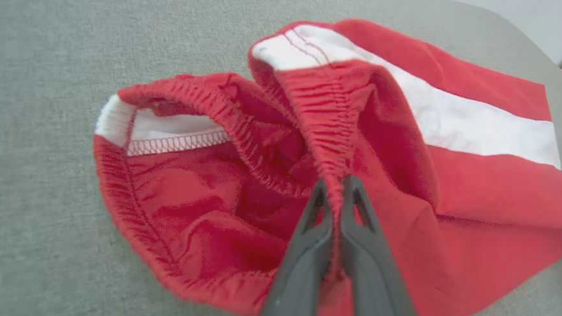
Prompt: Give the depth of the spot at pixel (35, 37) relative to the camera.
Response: roughly 7.7in

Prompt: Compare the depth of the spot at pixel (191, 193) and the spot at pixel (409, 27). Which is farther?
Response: the spot at pixel (409, 27)

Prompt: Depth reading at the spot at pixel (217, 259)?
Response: roughly 5.4in

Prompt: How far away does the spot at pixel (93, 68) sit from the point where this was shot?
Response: roughly 7.6in

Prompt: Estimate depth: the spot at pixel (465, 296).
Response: roughly 7.0in

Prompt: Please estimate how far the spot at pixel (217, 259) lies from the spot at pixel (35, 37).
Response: roughly 6.6in

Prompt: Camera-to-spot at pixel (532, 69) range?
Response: roughly 17.3in

